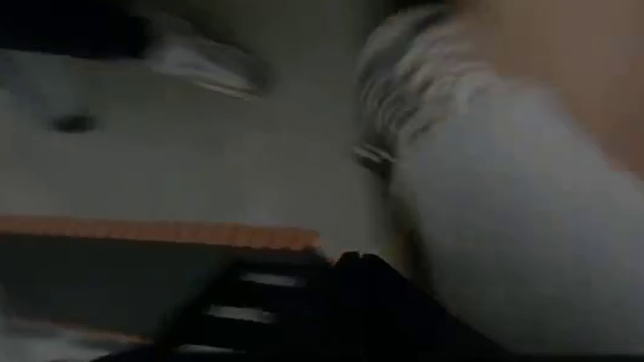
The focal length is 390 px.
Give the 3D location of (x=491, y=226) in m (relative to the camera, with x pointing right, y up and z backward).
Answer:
(0.043, -0.012, -0.099)

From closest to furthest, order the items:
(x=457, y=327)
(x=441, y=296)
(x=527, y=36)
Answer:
(x=457, y=327) → (x=527, y=36) → (x=441, y=296)

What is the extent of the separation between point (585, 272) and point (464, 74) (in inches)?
2.24

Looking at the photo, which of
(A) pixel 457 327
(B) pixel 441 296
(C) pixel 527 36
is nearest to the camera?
(A) pixel 457 327

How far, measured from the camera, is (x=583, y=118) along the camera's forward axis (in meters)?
0.09

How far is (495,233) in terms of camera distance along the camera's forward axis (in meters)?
0.10

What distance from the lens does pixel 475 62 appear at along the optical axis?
0.296ft

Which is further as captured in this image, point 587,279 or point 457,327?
point 587,279

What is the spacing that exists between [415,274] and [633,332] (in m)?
0.06

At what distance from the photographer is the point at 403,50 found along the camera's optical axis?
0.10 metres

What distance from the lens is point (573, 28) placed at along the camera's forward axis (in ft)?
0.27

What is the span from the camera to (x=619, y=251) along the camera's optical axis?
9.1 centimetres

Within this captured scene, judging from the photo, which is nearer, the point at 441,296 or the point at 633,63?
the point at 633,63

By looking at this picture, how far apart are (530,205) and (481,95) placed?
0.096ft

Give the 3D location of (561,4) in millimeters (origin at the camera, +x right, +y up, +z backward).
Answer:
(49, 36, -82)

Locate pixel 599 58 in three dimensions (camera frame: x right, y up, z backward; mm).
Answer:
(59, 26, -83)

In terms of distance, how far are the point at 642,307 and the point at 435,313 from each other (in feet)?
0.21

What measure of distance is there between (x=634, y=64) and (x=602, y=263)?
0.150 feet

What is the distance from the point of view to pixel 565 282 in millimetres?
97

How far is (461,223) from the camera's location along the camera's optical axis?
0.10 metres

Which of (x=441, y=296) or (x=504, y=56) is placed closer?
(x=504, y=56)

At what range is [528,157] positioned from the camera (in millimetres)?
92
